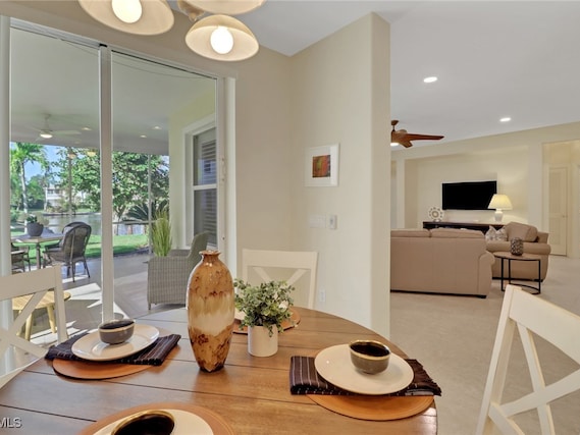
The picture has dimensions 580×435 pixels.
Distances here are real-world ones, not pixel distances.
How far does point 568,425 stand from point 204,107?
323 centimetres

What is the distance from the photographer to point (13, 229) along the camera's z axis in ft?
5.75

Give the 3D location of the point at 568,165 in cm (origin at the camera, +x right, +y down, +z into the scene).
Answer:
(610, -115, 700)

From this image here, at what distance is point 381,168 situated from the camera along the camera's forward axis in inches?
91.6

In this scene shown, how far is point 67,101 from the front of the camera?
1974 millimetres

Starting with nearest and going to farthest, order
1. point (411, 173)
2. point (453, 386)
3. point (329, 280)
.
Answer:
1. point (453, 386)
2. point (329, 280)
3. point (411, 173)

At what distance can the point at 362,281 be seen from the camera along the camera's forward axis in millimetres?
2331

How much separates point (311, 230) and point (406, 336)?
128 cm

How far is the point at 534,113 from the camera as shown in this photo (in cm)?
515

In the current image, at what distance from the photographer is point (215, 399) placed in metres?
0.75

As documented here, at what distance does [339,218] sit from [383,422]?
1.91 metres

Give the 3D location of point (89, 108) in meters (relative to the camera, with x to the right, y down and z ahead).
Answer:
(-1.37, -0.74, 2.02)

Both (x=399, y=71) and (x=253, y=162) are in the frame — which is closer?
(x=253, y=162)

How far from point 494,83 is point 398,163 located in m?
4.57

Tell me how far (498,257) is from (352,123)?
328 cm

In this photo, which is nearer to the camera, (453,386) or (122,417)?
(122,417)

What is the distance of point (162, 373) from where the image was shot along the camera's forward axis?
87cm

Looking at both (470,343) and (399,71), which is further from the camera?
(399,71)

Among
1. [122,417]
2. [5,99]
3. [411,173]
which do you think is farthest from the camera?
[411,173]

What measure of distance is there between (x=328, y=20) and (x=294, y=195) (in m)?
1.46

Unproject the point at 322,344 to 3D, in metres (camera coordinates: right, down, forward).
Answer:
(0.11, 0.44, 1.06)

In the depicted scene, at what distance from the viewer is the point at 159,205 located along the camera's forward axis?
2.37 metres

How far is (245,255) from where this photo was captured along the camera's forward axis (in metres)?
1.84
